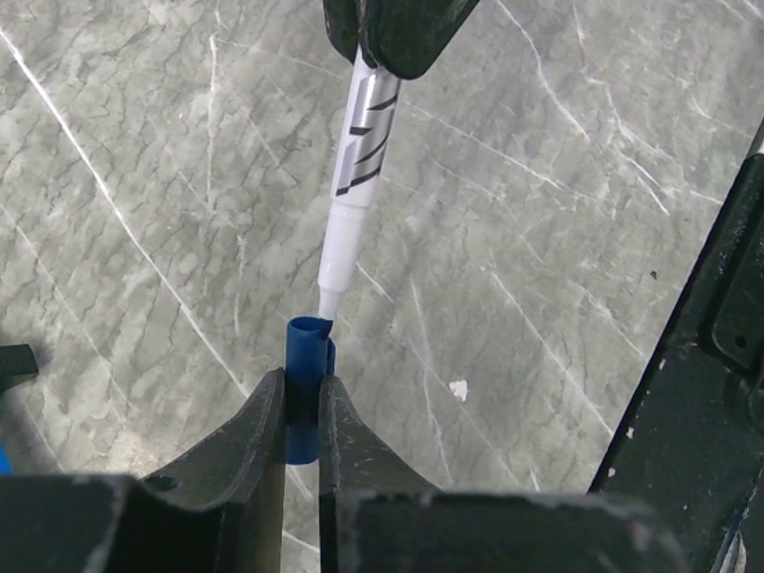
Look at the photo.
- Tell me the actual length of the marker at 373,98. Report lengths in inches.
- My estimate is 2.3 in.
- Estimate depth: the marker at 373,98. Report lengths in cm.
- Around 10.7 cm.
